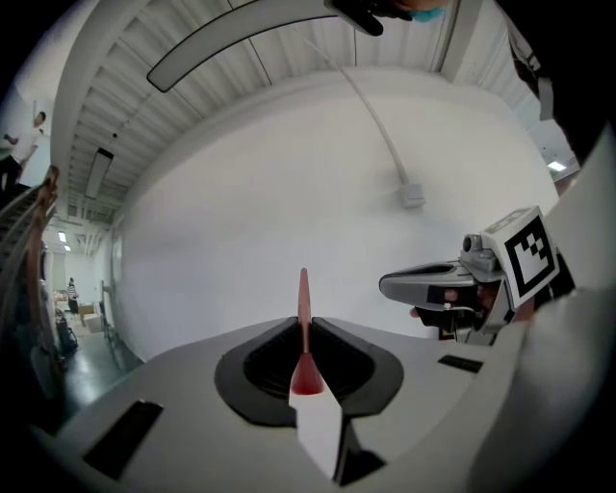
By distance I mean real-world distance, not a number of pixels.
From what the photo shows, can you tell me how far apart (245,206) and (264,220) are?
0.14 meters

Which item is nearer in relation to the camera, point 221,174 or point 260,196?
point 260,196

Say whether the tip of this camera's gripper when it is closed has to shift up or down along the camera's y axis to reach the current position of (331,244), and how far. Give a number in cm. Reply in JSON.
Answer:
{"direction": "up", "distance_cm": 6.5}

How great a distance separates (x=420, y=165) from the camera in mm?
494

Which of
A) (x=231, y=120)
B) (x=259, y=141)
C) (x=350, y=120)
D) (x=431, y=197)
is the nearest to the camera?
(x=431, y=197)

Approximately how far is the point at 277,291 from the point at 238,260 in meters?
0.24

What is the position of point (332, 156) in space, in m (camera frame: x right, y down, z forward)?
(0.117, -0.410, 0.589)

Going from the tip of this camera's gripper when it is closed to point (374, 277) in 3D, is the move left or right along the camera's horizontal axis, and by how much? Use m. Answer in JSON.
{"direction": "right", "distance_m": 0.246}

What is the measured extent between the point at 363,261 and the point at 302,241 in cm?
24.8

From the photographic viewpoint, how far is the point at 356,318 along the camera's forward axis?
50.4cm

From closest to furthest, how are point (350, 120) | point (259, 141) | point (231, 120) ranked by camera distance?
point (350, 120) < point (259, 141) < point (231, 120)

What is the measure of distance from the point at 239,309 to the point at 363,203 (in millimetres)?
724

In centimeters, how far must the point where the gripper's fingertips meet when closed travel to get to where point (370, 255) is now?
46.7

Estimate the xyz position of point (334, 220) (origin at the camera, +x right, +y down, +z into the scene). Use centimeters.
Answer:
(10.9, -10.3, 56.1)

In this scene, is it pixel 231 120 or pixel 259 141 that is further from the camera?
pixel 231 120

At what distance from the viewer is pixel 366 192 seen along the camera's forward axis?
54.1 centimetres

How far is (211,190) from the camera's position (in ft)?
2.45

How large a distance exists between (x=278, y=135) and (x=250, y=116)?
0.38m

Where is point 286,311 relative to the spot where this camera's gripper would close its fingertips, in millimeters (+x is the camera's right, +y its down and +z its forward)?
(-92, 214, 460)

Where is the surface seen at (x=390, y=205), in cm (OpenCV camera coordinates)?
(32.9, -16.4, 51.4)

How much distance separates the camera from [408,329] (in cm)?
45.1

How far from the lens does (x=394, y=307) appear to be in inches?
18.75

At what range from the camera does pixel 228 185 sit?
0.71m

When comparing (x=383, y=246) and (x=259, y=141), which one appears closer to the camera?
(x=383, y=246)

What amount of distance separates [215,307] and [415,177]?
1.14 metres

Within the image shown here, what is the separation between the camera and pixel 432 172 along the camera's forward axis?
478 mm

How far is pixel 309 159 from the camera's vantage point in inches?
24.19
